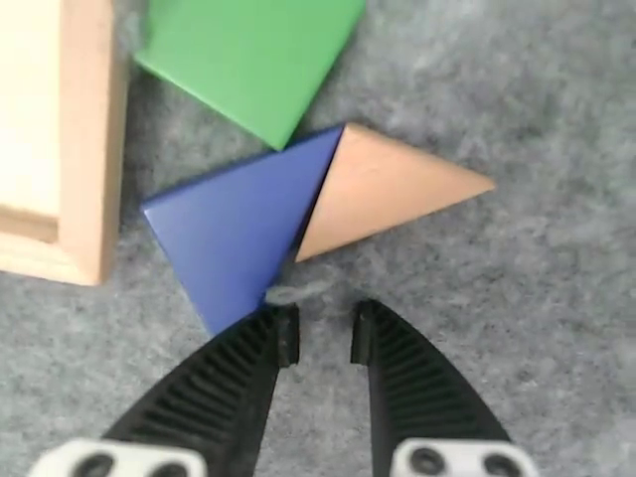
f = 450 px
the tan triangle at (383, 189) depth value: 11.0 centimetres.
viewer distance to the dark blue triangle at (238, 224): 11.3 centimetres.
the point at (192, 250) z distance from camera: 11.4 centimetres.
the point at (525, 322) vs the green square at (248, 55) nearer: The green square at (248, 55).
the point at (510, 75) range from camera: 10.9 centimetres.
